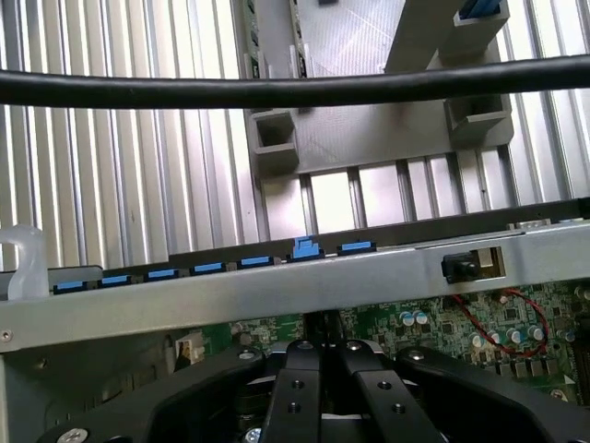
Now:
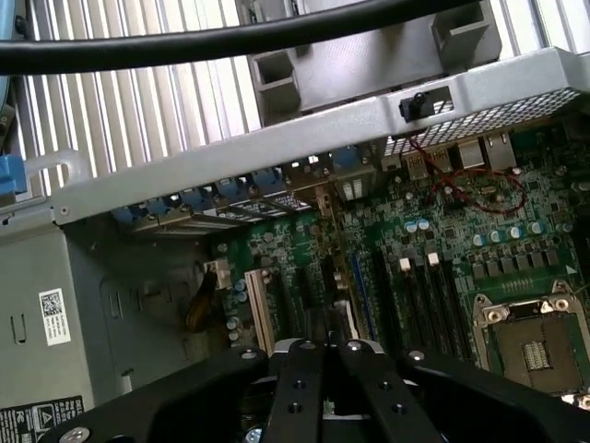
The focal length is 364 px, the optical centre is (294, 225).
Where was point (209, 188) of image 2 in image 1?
hidden
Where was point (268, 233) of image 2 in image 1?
hidden
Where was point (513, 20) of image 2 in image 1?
[525, 106]
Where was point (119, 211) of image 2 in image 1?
hidden
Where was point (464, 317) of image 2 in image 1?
hidden
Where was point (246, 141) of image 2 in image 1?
[252, 281]
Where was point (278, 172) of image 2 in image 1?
hidden
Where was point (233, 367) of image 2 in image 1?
on the gripper
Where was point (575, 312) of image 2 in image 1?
hidden
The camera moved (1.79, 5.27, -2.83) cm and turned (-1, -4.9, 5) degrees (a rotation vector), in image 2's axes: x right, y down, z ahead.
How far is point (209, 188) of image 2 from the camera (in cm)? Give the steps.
In image 1: hidden, so can't triangulate
Depth by eye ≈ 19.7 cm
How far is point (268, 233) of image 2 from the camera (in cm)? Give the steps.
In image 1: hidden, so can't triangulate
Depth by eye ≈ 30.5 cm
